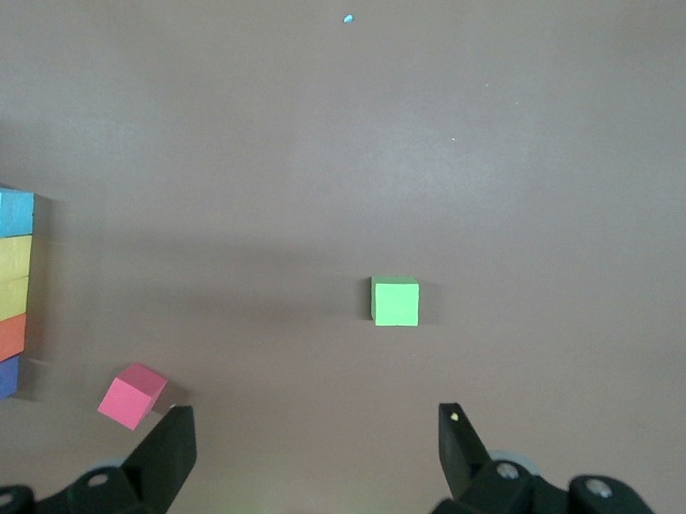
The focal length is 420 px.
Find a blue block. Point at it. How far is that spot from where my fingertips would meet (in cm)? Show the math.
Where the fingertips would meet: at (318, 409), depth ≈ 16.4 cm
Blue block: at (15, 202), depth ≈ 57.8 cm
Ahead = object depth - fingertip depth = 57.8 - 16.4 = 41.4 cm
Right of the fingertips ≈ -45.4 cm
Down from the fingertips ≈ -13.8 cm
Total distance = √(ahead² + right² + down²) = √(41.4² + (-45.4)² + (-13.8)²) = 63.0 cm
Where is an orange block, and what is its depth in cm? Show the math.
Pixel: (13, 327)
Edge pixels: (12, 317), (12, 356)
Size in pixels = 356 - 317 = 39 px
Real size ≈ 6.1 cm
Distance from the camera = focal length × real size / size in pixels = 420 × 6.1 / 39 = 65.7 cm
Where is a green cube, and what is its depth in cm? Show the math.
Pixel: (393, 293)
Edge pixels: (371, 301), (418, 301)
Size in pixels = 418 - 371 = 47 px
Real size ≈ 6.4 cm
Distance from the camera = focal length × real size / size in pixels = 420 × 6.4 / 47 = 57.2 cm
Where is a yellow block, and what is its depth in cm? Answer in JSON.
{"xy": [15, 248], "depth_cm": 59.1}
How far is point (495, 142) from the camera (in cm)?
59.4
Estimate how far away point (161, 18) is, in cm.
57.2
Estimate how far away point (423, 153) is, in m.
0.597
